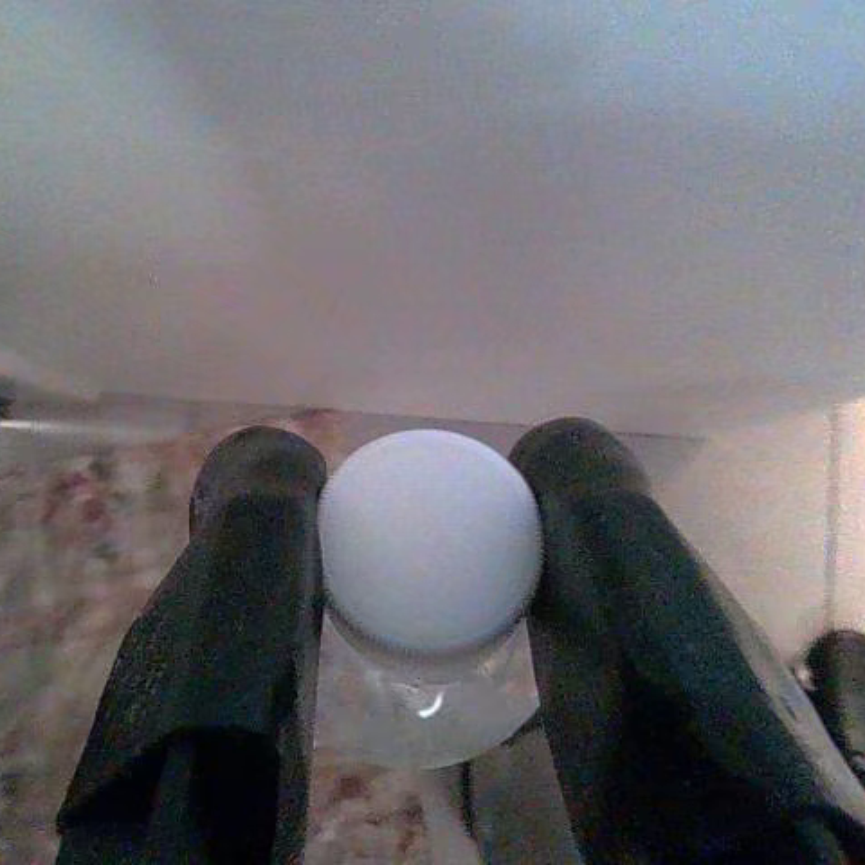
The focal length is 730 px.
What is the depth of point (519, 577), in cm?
7.9
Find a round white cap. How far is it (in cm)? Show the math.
Position in the image: (427, 518)
Endpoints: (423, 432), (437, 657)
Size in the image = √((437 - 423)² + (657 - 432)²) = 225 px
True size ≈ 2.7 cm
Distance from the camera = focal length × true size / size in the image = 730 × 2.7 / 225 = 8.8 cm
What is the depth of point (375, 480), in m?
0.086
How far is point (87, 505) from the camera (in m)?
0.661
